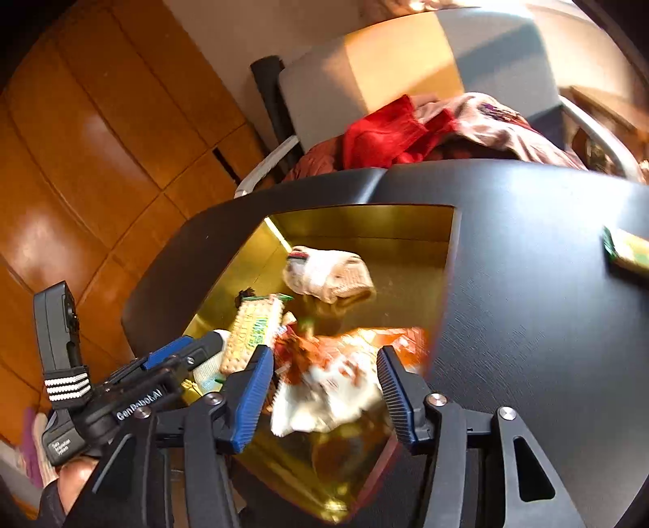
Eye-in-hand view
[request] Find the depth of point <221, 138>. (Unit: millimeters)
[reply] about 1187mm
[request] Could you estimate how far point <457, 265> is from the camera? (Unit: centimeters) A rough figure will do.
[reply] about 24cm
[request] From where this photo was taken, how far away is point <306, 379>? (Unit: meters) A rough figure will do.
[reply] about 0.16m
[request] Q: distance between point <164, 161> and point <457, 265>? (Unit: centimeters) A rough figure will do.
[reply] about 131cm
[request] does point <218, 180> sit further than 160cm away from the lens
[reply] no
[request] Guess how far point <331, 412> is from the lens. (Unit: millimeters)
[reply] about 146mm
